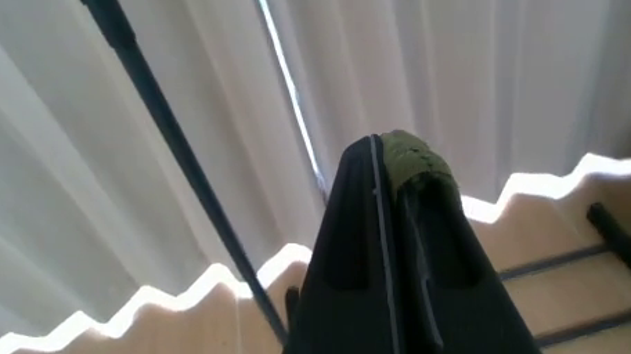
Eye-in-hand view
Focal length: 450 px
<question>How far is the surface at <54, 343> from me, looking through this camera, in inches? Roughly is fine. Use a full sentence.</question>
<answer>From the lens, the surface at <54, 343> is about 43 in away.</answer>
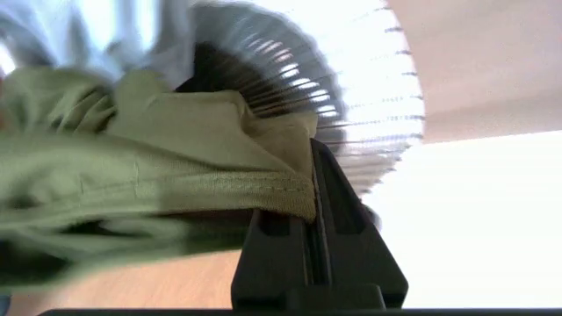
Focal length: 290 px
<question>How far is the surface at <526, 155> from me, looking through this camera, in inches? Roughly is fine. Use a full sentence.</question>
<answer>From the lens, the surface at <526, 155> is about 27 in away.</answer>
